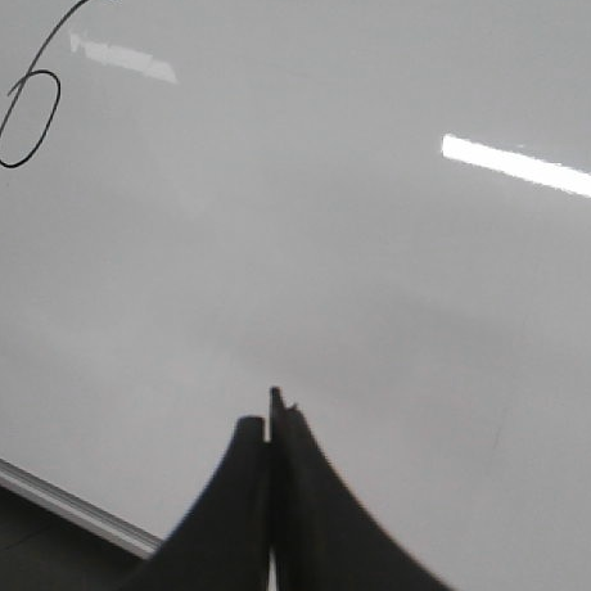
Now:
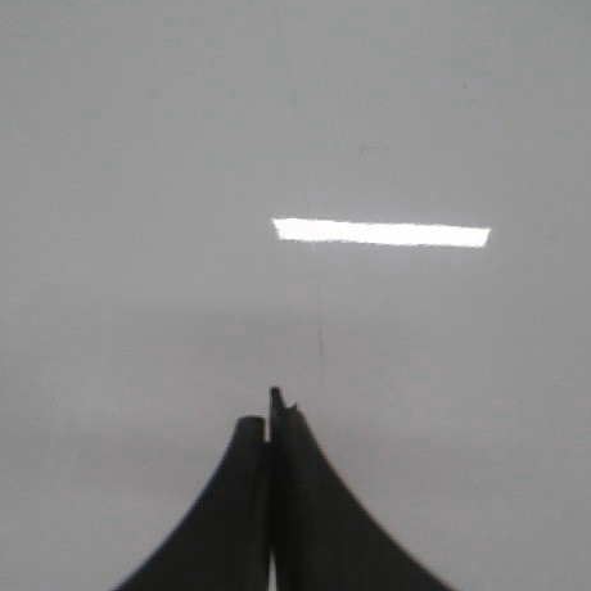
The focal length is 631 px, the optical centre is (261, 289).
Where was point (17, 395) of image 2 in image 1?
[217, 386]
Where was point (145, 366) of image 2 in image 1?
[330, 401]
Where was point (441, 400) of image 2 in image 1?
out of view
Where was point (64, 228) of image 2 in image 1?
[292, 262]
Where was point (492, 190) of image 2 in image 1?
out of view
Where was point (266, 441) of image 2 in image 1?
on the gripper
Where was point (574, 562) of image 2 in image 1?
out of view
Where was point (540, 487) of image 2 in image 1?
out of view
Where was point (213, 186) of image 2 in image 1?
[439, 267]
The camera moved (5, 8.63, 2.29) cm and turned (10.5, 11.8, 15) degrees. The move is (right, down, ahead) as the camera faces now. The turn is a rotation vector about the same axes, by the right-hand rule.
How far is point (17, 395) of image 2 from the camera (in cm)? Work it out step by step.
Same point in image 1: (217, 386)
Lens distortion: small
Without the rotation = (217, 386) rotated by (-10.5, -11.8, -15) degrees = (124, 540)
Parallax in y = 540 - 395 = 145 px
Pixels from centre = 540 - 289 = 251 px
Depth = (focal length * move down - pixels from centre * move ahead) / parallax = (631 * 8.63 - 251 * 2.29) / 145 = (5445.53 - 574.79) / 145 = 4870.74 / 145 = 33.6 cm
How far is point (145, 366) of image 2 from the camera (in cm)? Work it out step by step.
Same point in image 1: (330, 401)
Lens distortion: small
Without the rotation = (330, 401) rotated by (-10.5, -11.8, -15) degrees = (244, 518)
Parallax in y = 518 - 366 = 152 px
Pixels from centre = 518 - 289 = 229 px
Depth = (focal length * move down - pixels from centre * move ahead) / parallax = (631 * 8.63 - 229 * 2.29) / 152 = (5445.53 - 524.41) / 152 = 4921.12 / 152 = 32.4 cm
